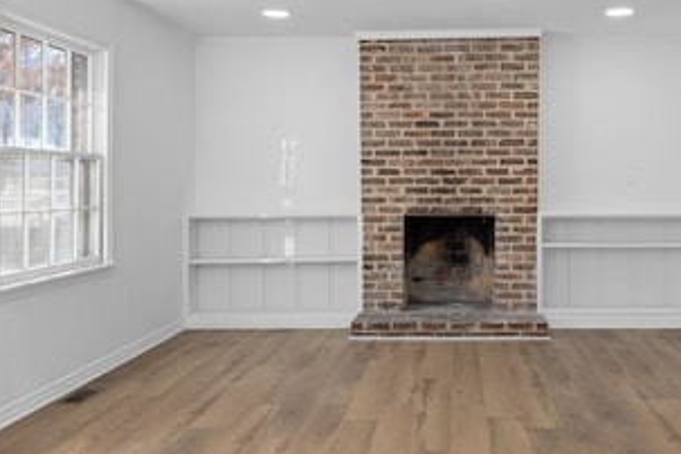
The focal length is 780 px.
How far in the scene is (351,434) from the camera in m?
3.80

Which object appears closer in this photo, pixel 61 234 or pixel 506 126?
pixel 61 234

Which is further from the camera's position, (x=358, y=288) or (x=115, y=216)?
(x=358, y=288)

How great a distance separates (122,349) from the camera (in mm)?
5497

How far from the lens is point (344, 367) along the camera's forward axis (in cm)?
521

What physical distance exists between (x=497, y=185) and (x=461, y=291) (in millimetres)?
980

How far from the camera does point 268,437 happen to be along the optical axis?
382cm

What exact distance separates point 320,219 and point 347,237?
0.89ft

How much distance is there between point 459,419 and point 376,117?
3.01 m

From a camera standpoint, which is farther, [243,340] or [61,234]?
[243,340]

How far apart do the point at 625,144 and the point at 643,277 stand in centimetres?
112

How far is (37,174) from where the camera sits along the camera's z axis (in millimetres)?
4571

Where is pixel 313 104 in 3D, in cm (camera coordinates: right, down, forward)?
(-21, -103, 662)

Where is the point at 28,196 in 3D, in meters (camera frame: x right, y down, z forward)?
(-1.66, -0.17, 4.48)

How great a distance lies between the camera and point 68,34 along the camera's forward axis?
15.3ft

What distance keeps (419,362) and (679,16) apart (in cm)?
316

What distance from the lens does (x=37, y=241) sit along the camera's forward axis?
4.59m

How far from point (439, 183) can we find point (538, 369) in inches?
74.9

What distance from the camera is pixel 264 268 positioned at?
666 centimetres

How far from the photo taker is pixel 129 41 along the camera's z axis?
17.9 feet

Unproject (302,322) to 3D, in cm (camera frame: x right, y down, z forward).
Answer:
(-29, 78, 662)
